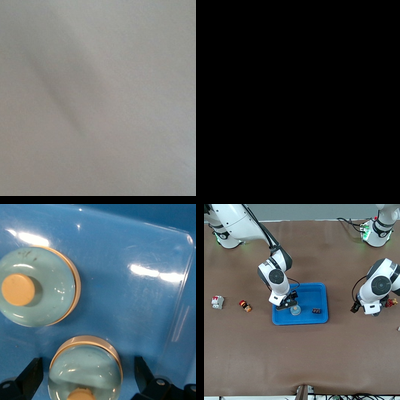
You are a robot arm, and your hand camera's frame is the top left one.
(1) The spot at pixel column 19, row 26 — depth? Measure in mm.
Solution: Approximately 258 millimeters
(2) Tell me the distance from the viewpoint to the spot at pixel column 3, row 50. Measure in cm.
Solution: Approximately 26 centimeters
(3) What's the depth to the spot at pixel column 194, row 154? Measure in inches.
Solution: Approximately 10 inches
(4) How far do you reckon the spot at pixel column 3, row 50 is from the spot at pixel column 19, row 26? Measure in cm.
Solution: Approximately 3 centimeters
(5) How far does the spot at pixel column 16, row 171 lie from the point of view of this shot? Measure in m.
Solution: Approximately 0.27 meters
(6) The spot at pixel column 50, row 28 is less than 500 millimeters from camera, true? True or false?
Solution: True
